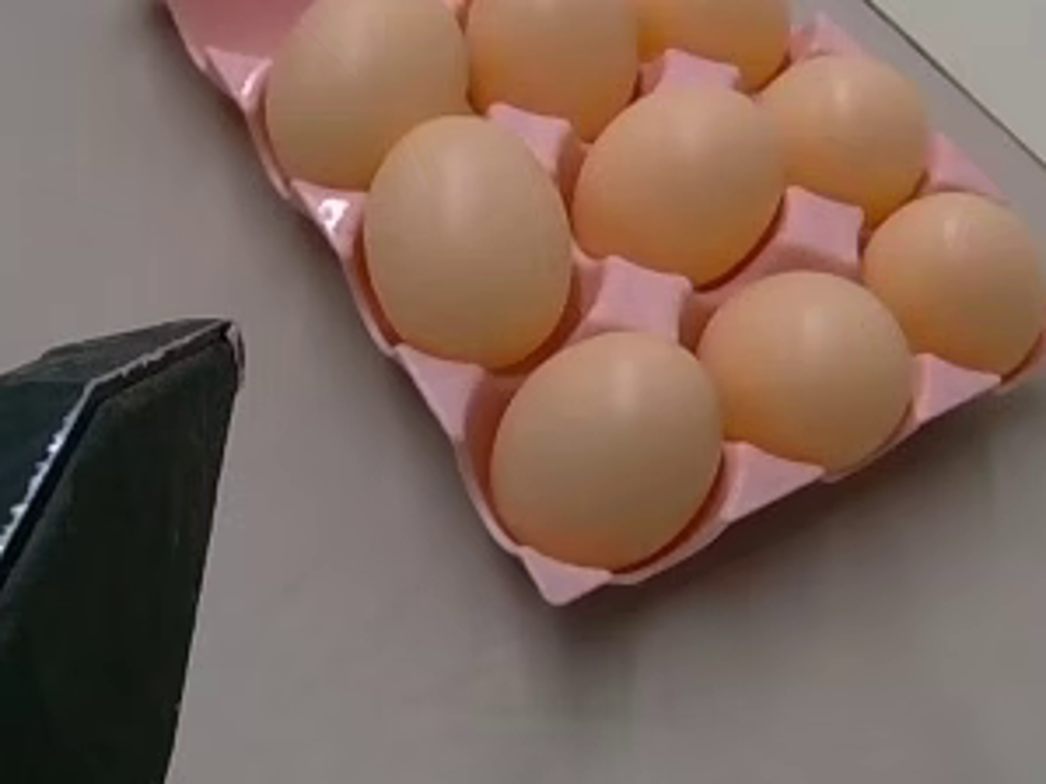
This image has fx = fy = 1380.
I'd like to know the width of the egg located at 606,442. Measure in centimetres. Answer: about 4.1 cm
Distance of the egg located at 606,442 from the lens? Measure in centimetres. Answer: about 23.9 cm
